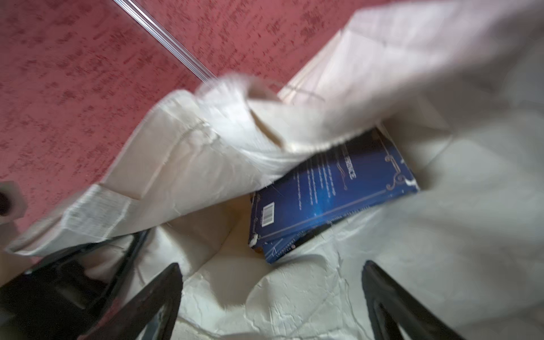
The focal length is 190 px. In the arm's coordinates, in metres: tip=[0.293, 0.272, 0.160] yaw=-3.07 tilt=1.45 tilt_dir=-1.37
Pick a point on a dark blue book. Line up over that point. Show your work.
Dark blue book: pixel (333, 191)
Where the gripper would land: (397, 339)
Gap right in the picture ~ 0.011 m (as if seen from straight overhead; perspective puts the point's pixel left of the landing spot)
Gap up in the picture ~ 0.113 m
Picture right, in the arm's axes = (cos(yaw), sin(yaw)) = (cos(-3.07), sin(-3.07)) = (-0.997, -0.072)
Picture up, in the arm's axes = (-sin(yaw), cos(yaw)) = (0.072, -0.997)
Move = gap right * picture right + gap up * picture up = 0.011 * (-0.997, -0.072) + 0.113 * (0.072, -0.997) = (-0.003, -0.113) m
Goal = tip + move = (0.293, 0.272) + (-0.003, -0.113) = (0.290, 0.159) m
Length of the move = sqrt((-0.003)**2 + (-0.113)**2) = 0.113 m
Already lined up (within 0.02 m)? 0.113 >= 0.02, so no
